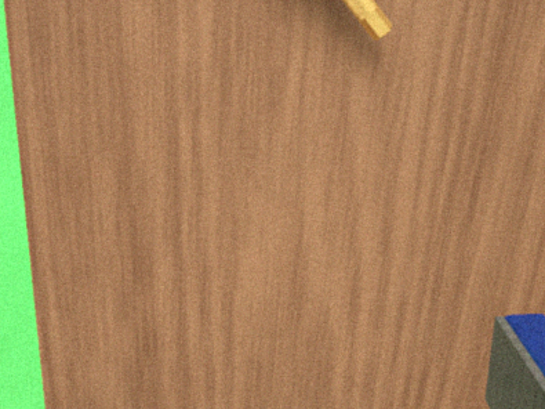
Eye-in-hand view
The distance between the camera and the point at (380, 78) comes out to 24.2 centimeters.
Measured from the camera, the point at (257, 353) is 29.6 centimeters away.
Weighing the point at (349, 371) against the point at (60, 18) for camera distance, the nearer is the point at (60, 18).
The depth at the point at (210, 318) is 28.7 centimeters.
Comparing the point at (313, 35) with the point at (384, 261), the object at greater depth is the point at (384, 261).
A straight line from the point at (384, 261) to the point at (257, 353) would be 7.7 centimeters long.
